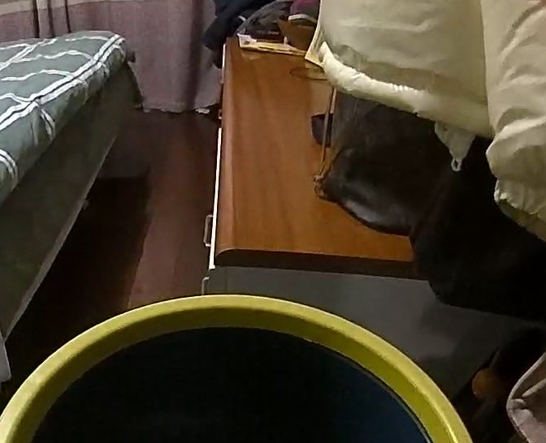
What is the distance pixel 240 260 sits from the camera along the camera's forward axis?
0.587 meters

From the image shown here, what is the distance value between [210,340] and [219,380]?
29 millimetres

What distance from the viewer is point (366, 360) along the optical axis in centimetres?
27.4

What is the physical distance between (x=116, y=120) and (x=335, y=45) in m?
1.606

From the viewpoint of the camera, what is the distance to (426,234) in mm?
424

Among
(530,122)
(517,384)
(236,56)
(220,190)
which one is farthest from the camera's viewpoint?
(236,56)

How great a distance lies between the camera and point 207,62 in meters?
2.726

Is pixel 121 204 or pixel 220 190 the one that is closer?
pixel 220 190

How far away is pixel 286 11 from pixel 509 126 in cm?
188.7

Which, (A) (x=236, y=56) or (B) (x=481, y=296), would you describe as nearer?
(B) (x=481, y=296)

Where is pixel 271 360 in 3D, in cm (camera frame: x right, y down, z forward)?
(0.0, 8.4, 29.6)

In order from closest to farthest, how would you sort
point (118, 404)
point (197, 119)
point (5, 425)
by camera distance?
point (5, 425), point (118, 404), point (197, 119)

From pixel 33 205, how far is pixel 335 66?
872 millimetres

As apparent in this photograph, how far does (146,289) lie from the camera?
1.543m

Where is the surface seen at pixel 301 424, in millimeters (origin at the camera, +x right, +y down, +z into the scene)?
(21, 128, 301)

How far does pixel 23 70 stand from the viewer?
1447mm

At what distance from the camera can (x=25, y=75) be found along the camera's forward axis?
53.75 inches

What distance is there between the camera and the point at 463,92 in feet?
0.918

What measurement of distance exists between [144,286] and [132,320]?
1.335m

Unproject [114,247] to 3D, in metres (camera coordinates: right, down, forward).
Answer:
(-0.564, 0.087, 1.727)

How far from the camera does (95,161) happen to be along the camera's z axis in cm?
154.5

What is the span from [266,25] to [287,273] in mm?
1581

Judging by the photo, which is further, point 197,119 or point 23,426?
point 197,119
